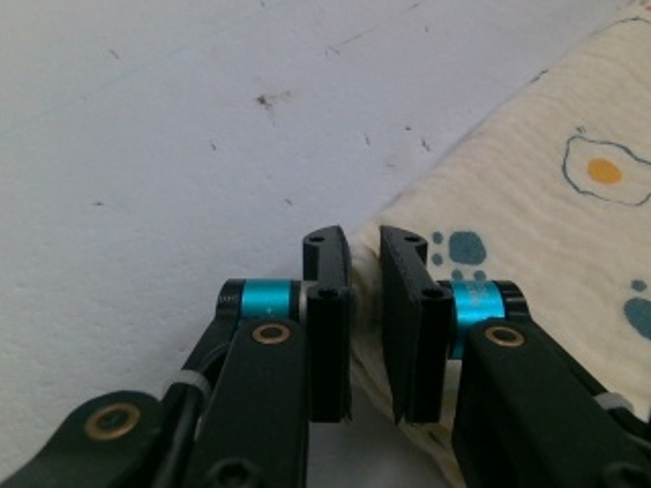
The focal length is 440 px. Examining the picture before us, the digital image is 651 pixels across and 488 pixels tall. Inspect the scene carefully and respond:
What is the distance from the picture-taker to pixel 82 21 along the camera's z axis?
0.540ft

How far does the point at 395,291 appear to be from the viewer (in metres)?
0.087

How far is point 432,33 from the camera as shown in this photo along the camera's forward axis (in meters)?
0.191

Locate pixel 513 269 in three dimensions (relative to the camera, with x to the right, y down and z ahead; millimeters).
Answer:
(44, 6, 105)

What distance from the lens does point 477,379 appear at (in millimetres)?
66

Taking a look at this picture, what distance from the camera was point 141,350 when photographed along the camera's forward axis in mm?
108

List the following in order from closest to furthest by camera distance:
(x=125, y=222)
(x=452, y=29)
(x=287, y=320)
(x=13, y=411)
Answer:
(x=287, y=320), (x=13, y=411), (x=125, y=222), (x=452, y=29)

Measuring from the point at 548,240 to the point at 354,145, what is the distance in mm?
69

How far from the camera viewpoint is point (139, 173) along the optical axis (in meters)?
0.134

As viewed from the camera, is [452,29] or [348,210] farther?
[452,29]

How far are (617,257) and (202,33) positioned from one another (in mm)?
160

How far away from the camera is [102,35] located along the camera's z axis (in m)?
0.162

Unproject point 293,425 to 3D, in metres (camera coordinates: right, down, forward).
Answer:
(-0.004, 0.021, 0.052)

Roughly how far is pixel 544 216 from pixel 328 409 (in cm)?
7.8

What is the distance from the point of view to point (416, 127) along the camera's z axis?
0.526 ft

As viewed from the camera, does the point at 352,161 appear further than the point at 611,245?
Yes

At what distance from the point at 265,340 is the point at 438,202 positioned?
0.227ft
